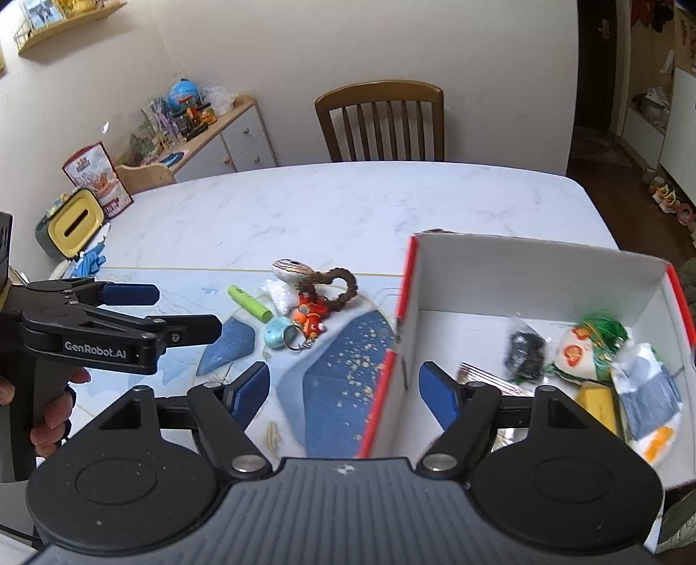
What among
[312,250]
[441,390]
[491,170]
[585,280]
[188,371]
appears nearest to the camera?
[441,390]

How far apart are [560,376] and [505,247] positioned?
14.6 cm

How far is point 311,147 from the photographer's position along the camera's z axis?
1.323 m

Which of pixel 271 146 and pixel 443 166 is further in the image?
pixel 271 146

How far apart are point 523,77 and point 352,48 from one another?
2.093 ft

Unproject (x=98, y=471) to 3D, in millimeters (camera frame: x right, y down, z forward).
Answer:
(-48, 35, 42)

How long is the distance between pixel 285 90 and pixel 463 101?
0.703 m

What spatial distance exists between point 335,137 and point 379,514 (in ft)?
4.107

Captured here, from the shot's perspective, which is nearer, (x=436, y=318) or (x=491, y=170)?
(x=436, y=318)

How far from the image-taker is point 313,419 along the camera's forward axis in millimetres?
307

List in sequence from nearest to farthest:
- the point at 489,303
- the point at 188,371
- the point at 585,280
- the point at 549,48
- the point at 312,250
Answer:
the point at 585,280 < the point at 489,303 < the point at 188,371 < the point at 312,250 < the point at 549,48

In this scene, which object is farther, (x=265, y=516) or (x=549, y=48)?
(x=549, y=48)

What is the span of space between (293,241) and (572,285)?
1.284 ft

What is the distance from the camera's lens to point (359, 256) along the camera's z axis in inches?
17.66

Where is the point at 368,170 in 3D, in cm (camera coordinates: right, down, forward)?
(4.4, -23.1, 60.0)

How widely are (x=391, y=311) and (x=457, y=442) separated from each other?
31.6 centimetres

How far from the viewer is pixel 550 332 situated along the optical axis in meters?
0.307

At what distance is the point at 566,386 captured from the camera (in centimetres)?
26.2

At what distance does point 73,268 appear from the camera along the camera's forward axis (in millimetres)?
624

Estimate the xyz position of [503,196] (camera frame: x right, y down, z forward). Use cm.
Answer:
(26.0, -15.3, 47.6)

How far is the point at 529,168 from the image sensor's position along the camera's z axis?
1.152 metres

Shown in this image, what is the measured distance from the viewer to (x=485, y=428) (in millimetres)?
69

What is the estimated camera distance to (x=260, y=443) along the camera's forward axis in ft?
0.977
